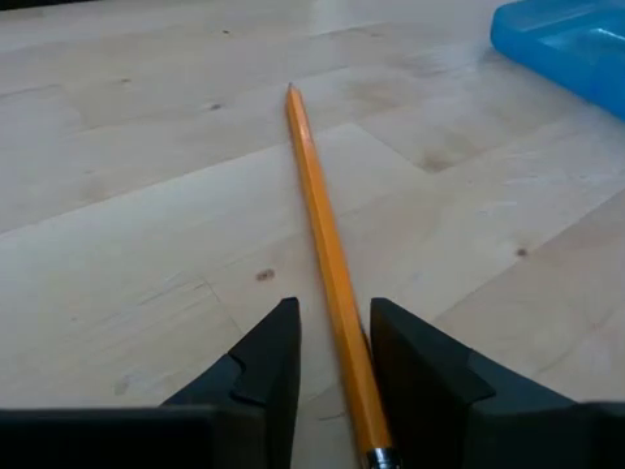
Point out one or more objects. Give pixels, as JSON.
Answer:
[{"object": "pencil", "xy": [319, 240]}]

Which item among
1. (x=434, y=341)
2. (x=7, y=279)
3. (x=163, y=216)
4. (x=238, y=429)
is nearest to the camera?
(x=238, y=429)

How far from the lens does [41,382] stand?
9.7cm

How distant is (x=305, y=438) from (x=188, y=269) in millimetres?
59

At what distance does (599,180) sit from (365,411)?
0.153 metres

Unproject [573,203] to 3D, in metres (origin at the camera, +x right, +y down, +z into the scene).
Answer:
(0.100, -0.012, 0.166)

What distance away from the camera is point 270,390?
6.2cm

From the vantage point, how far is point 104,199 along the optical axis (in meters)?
0.139

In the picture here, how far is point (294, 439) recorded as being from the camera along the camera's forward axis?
0.291 ft

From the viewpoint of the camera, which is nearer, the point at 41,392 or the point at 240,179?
the point at 41,392

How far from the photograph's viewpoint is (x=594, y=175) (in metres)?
0.181

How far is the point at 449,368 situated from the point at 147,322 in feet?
0.257

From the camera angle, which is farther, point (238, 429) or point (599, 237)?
point (599, 237)

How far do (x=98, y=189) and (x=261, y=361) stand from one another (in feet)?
0.339

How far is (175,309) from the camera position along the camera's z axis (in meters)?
0.114

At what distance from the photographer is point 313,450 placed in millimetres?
88

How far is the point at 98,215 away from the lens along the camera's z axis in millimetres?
134

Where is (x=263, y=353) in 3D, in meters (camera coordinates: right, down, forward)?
(-0.009, 0.021, 0.074)
